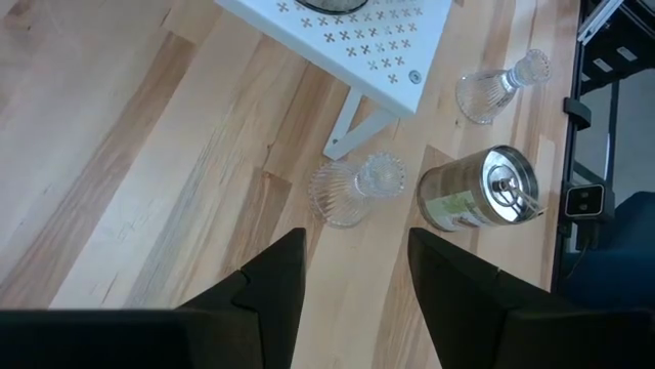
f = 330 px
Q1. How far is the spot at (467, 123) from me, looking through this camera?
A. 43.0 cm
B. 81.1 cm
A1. A.

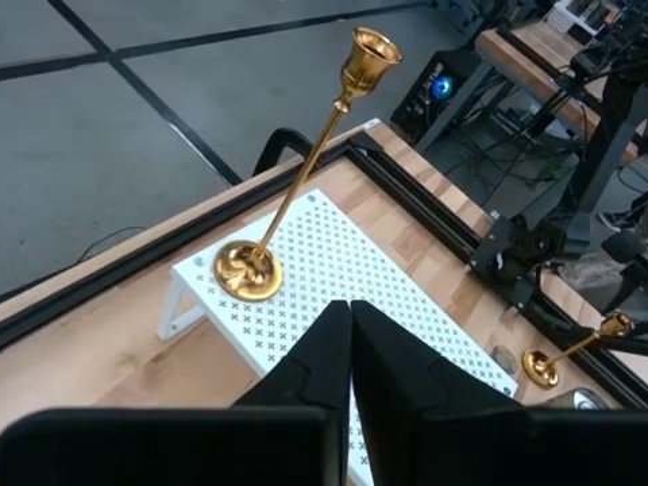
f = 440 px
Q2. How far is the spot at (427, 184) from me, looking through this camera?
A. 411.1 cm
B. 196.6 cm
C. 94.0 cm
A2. C.

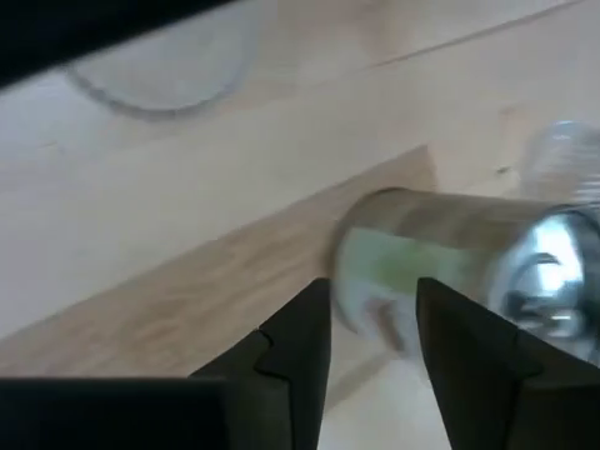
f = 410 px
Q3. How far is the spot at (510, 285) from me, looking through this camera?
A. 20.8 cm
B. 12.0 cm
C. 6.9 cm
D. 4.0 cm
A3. B.

